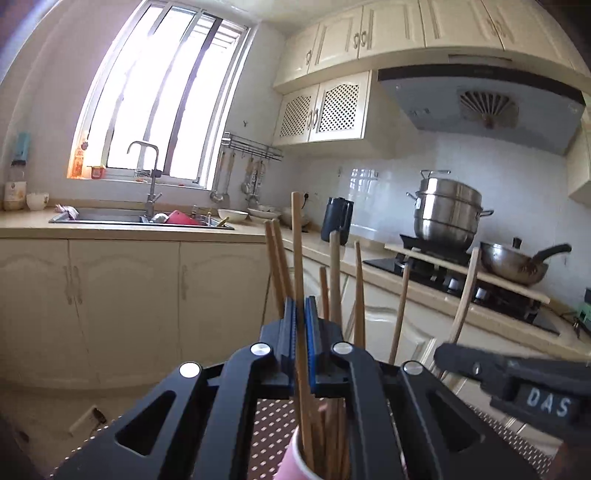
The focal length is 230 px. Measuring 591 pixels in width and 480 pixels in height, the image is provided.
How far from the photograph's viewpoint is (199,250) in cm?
80.1

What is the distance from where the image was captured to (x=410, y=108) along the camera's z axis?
2.755 ft

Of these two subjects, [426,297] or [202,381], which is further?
[426,297]

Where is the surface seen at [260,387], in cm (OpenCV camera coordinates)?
(-1.2, 4.8, 6.6)

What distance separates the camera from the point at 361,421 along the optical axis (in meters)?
0.045

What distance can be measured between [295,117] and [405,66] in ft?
2.882

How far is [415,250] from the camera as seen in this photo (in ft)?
2.432

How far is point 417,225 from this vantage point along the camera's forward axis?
0.783 m

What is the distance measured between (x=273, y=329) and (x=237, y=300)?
94.1 centimetres

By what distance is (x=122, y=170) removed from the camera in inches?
37.90

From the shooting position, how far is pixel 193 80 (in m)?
1.072

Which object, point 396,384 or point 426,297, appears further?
point 426,297

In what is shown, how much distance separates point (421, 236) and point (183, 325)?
39.97 inches

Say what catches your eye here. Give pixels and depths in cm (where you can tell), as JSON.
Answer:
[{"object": "pink paper cup", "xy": [296, 458]}, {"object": "brown dotted tablecloth", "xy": [266, 428], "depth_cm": 20.1}]

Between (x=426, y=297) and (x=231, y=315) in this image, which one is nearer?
(x=426, y=297)

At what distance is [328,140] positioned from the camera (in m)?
1.158

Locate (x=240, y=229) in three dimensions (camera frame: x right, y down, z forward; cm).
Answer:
(-25.8, -7.9, 101.3)

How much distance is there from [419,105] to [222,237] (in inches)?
42.09
